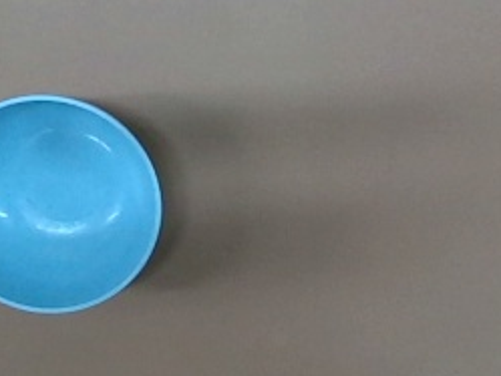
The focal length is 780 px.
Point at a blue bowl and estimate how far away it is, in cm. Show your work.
Location: (45, 190)
Opposite edges: (35, 97), (58, 309)
Size in pixels = √((58 - 35)² + (309 - 97)²) = 213 px
True size ≈ 13.1 cm
Distance from the camera = focal length · true size / size in pixels = 780 · 13.1 / 213 = 48.0 cm
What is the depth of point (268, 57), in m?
0.50
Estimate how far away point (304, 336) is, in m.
0.54
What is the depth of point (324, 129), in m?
0.51
